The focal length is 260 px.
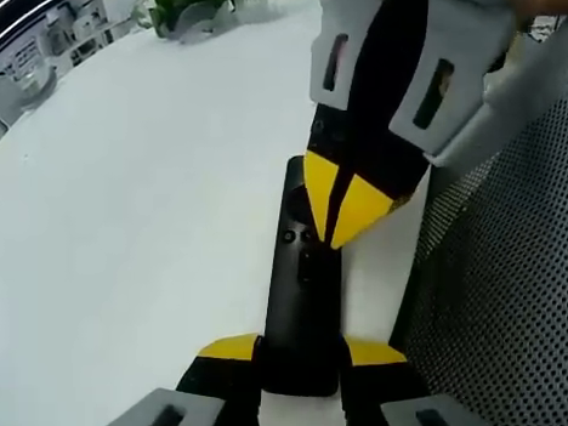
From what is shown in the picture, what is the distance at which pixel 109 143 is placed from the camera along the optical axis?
240 mm

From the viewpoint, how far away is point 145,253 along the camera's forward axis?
0.522ft

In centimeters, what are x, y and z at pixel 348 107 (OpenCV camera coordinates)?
(2.7, -4.6, 10.2)

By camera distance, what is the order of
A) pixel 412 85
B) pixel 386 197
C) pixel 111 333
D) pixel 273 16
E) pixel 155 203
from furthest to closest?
1. pixel 273 16
2. pixel 155 203
3. pixel 111 333
4. pixel 386 197
5. pixel 412 85

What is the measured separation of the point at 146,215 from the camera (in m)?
0.178

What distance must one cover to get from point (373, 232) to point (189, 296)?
120 mm

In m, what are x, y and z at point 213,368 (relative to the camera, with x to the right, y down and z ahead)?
(-0.025, 0.052, 0.073)

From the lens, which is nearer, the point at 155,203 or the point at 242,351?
the point at 242,351

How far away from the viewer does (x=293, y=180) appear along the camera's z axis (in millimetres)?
169

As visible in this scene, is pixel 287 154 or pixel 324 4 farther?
pixel 287 154

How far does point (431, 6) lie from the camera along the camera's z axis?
0.056m

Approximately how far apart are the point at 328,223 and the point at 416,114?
0.235 feet

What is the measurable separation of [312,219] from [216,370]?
3.98 inches

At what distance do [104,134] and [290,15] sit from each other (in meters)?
0.525

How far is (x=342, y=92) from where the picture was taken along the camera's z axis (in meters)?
0.101

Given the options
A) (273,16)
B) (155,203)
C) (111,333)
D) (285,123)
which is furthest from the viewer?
(273,16)

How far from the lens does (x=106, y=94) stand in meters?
0.335

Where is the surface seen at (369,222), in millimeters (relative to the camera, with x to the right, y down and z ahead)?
(38, 4, 109)

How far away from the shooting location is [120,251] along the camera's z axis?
0.161m

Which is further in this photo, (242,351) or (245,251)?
(245,251)

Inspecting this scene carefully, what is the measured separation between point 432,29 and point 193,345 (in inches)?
7.19

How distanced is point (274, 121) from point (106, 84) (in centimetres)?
40.8

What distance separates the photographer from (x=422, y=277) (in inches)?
5.37
